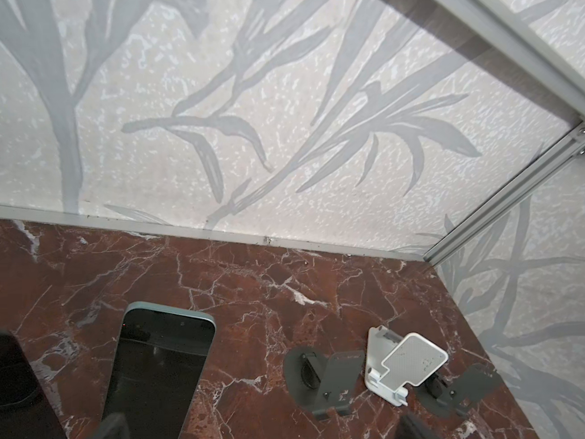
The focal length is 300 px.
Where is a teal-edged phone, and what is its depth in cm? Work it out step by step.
Location: (161, 378)
Endpoints: (112, 367), (195, 388)
Apparent size = √((195 − 112)² + (388 − 367)²) = 86 px
True size ≈ 6.9 cm
Distance = focal length × true size / apparent size = 300 × 6.9 / 86 = 24.1 cm
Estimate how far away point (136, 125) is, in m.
0.37
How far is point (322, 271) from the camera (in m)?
0.56
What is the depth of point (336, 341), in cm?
48.0
